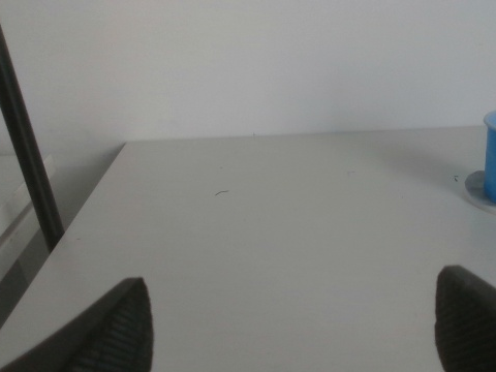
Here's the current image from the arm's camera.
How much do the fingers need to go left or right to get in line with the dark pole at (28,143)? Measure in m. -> left 0.231
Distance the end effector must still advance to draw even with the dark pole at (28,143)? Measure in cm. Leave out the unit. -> 30.8
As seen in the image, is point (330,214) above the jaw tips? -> yes
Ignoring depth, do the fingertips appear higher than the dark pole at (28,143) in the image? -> no
